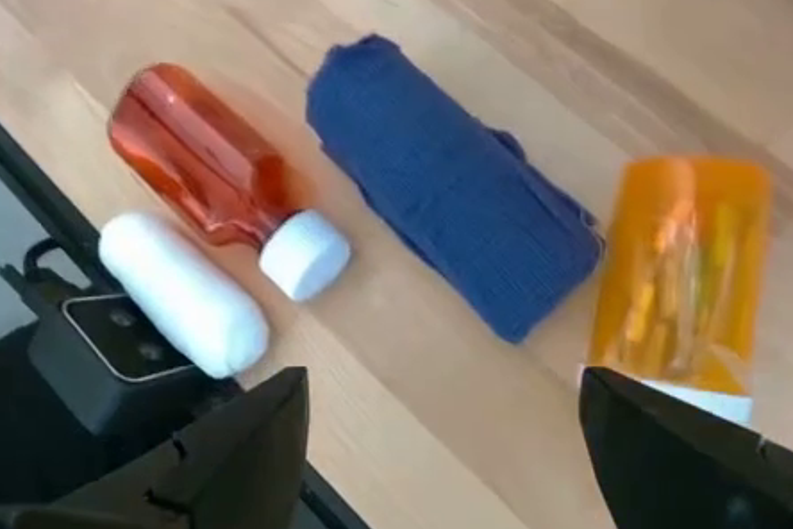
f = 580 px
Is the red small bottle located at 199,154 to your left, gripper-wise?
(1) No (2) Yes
(2) Yes
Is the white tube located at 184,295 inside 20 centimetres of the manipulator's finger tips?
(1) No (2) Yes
(2) Yes
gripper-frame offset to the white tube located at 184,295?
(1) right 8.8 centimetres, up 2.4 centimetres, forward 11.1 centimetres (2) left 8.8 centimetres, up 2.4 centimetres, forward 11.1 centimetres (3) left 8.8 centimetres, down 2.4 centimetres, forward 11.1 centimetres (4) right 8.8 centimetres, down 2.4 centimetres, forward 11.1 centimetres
(3) left 8.8 centimetres, down 2.4 centimetres, forward 11.1 centimetres
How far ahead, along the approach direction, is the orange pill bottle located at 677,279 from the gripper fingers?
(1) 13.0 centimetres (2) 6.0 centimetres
(2) 6.0 centimetres
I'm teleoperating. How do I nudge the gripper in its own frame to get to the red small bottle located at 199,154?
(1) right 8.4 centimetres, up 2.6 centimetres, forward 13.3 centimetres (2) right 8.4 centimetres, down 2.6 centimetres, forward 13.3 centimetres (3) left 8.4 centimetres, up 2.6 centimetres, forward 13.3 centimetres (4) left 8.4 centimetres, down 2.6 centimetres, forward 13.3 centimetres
(3) left 8.4 centimetres, up 2.6 centimetres, forward 13.3 centimetres
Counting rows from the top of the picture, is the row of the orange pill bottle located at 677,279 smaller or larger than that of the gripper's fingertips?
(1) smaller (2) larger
(1) smaller
